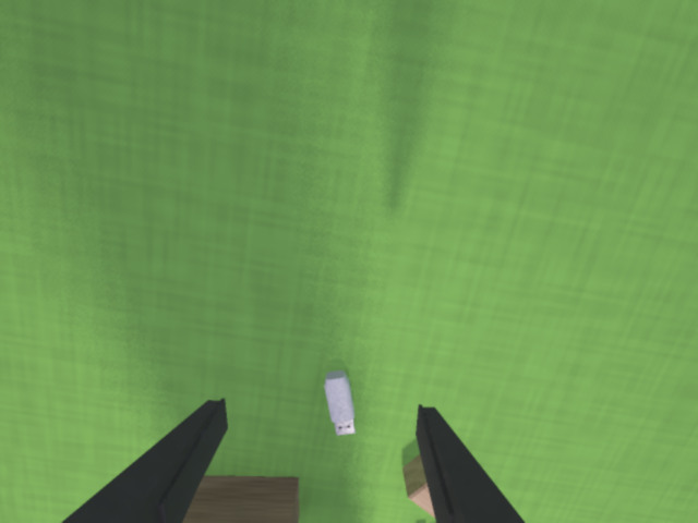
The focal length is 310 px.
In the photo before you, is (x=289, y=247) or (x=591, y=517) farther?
(x=591, y=517)

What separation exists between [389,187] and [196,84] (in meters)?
0.11

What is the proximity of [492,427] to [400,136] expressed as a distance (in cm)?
19.1

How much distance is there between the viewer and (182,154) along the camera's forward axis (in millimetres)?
156

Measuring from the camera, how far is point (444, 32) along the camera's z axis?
0.466ft

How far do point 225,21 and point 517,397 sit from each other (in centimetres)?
26.2

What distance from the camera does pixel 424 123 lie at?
0.15 metres

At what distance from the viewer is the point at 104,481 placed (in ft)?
0.69

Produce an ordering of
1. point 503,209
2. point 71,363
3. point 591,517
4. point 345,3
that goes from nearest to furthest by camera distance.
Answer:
point 345,3 → point 503,209 → point 71,363 → point 591,517

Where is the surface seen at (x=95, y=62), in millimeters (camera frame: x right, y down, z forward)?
(-120, -94, 145)

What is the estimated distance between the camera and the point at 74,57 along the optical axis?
0.473 ft

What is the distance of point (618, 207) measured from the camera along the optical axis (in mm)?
164

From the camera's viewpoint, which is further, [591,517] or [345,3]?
[591,517]

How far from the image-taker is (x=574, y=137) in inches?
6.08

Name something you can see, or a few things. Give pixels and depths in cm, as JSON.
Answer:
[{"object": "plug", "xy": [340, 402], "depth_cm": 18.3}]

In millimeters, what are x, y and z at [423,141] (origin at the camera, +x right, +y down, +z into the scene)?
(38, -61, 155)

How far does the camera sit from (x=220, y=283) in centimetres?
17.4

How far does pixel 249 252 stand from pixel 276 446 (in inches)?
5.25
